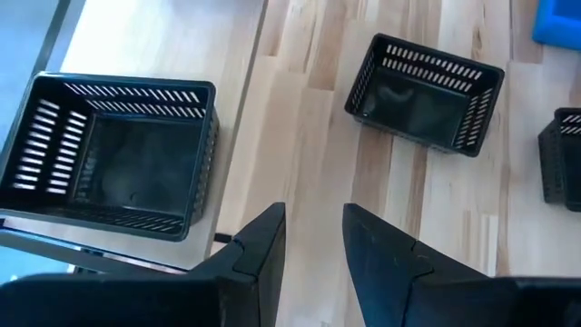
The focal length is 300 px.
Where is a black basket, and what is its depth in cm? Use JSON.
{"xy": [107, 154], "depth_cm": 26.1}
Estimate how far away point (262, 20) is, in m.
0.29
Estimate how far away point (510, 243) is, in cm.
34.7
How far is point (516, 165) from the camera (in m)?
0.36
